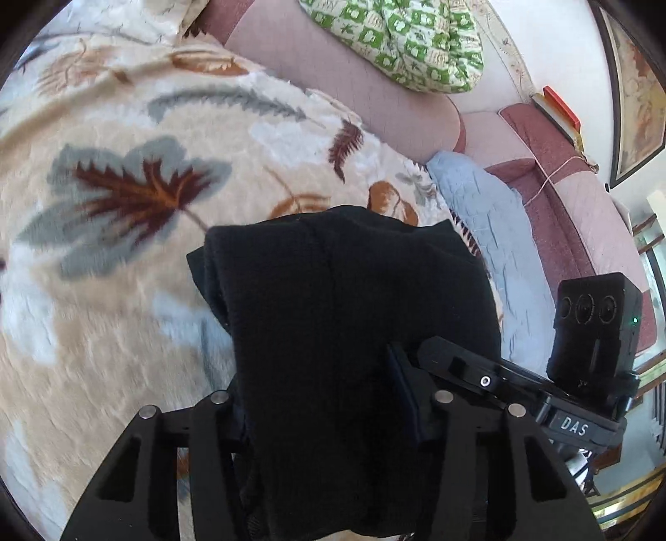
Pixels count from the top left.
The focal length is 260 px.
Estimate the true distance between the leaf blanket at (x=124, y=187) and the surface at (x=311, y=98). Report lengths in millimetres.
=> approx 385 mm
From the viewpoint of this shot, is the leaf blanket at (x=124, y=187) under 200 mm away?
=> yep
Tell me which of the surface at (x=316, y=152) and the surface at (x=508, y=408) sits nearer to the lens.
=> I'd say the surface at (x=508, y=408).
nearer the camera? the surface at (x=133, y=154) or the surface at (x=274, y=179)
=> the surface at (x=133, y=154)
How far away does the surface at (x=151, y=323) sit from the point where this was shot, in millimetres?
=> Its depth is about 111 mm.
